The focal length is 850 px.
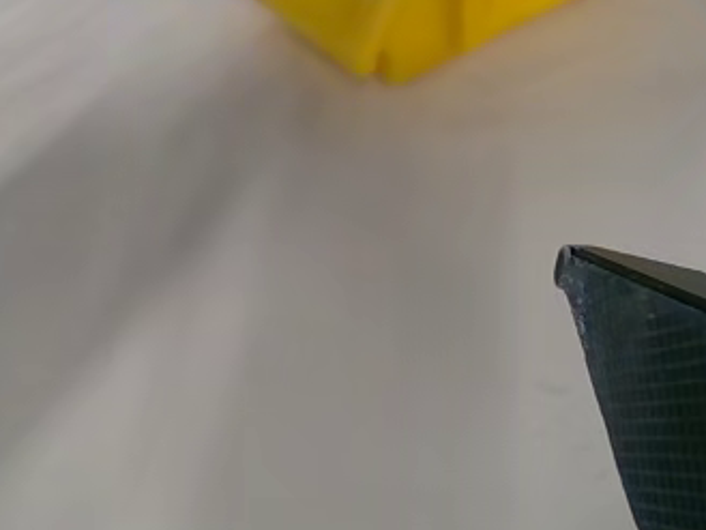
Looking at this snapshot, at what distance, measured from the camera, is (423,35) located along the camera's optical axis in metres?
0.355

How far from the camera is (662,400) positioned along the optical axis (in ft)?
0.282

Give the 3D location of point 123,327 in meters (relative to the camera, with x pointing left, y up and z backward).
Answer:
(0.081, -0.022, -0.291)

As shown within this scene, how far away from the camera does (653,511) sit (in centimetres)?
8.7

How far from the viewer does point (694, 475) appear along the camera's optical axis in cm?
8.1

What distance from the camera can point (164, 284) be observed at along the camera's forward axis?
30.4 cm

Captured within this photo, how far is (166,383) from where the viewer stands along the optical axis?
0.274 m

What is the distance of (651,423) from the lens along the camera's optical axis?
0.088m

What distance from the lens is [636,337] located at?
9.2 centimetres

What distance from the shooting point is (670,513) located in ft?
0.277
